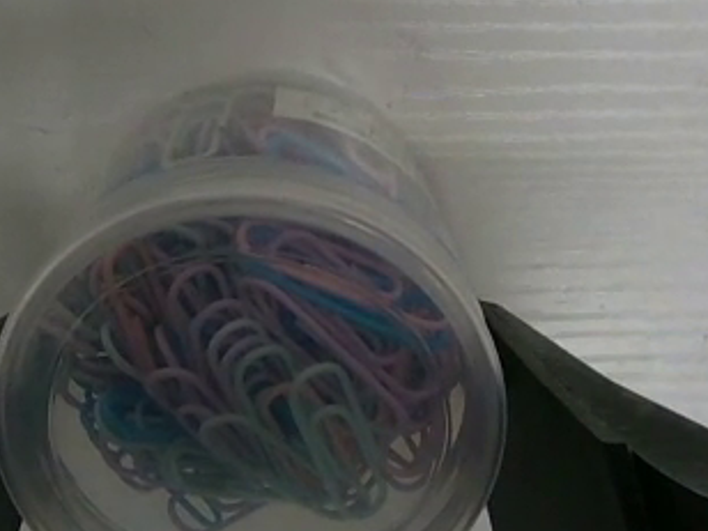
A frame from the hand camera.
Seen from the camera, which is farther off, the spot at pixel (79, 210) or the spot at pixel (433, 297)? -> the spot at pixel (79, 210)
How far away from the viewer does the spot at pixel (403, 375) sit? Roughly is fine. -> 121 millimetres
How far away does the spot at pixel (368, 155) sit from the point where this was shot? Roughly is fine. -> 135 millimetres
How far off is the spot at pixel (155, 173) from whoever took this picture? Roughly is fine. -> 125 millimetres
Looking at this photo, what's the depth of the spot at pixel (313, 88)? Roughly is fine. -> 140 millimetres
I'd like the distance from the camera to the spot at pixel (548, 435). Roughly is fine. -> 105 millimetres
Distance from the spot at pixel (548, 435) to the spot at pixel (433, 297)? Roughly is fine. -> 23 millimetres
